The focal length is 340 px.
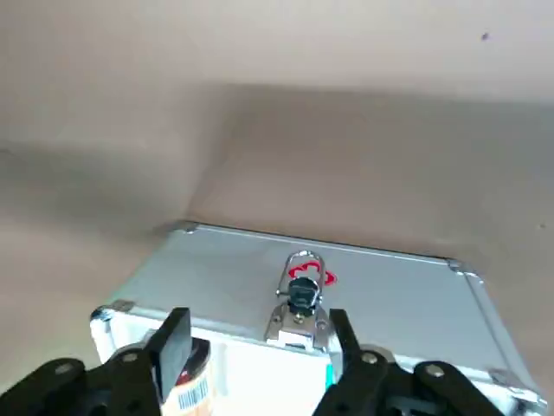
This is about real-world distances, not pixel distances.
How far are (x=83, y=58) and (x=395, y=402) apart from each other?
304mm

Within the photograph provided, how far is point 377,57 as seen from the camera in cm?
22.0

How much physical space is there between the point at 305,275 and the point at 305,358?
2.05 inches

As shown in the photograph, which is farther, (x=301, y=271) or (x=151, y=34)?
(x=151, y=34)

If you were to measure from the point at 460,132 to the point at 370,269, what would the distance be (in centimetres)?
11.4

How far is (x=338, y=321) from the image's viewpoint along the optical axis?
129 mm

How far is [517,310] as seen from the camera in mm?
280

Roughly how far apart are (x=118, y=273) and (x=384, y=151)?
0.970 ft

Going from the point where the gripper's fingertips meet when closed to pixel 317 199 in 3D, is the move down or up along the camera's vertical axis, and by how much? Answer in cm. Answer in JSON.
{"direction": "up", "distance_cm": 6.1}

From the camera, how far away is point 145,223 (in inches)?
12.62

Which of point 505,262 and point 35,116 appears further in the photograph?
point 35,116

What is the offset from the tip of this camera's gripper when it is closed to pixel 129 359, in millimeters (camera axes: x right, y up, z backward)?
(-37, 6, 54)

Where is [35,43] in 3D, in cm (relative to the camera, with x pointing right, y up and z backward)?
(-19.3, 13.4, -26.4)

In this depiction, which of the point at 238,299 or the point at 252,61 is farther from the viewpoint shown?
the point at 252,61

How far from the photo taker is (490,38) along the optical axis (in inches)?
7.98

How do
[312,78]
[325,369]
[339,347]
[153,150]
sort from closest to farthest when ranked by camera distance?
[339,347] → [325,369] → [312,78] → [153,150]

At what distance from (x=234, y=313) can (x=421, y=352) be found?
0.107m

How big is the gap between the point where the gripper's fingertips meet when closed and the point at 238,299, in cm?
5.7

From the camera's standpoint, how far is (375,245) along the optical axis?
28.1 centimetres

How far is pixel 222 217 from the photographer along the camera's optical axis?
11.82 inches

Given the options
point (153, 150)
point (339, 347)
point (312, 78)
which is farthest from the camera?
point (153, 150)

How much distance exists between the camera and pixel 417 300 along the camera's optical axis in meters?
0.219

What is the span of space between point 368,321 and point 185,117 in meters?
0.200

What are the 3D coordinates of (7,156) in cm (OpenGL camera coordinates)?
(-26.0, 5.4, -32.0)

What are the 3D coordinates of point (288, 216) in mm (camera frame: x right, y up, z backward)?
(9, -3, -286)

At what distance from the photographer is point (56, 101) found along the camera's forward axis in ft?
0.927

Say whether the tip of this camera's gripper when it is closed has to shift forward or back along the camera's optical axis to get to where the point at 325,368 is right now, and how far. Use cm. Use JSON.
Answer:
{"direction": "forward", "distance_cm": 4.7}
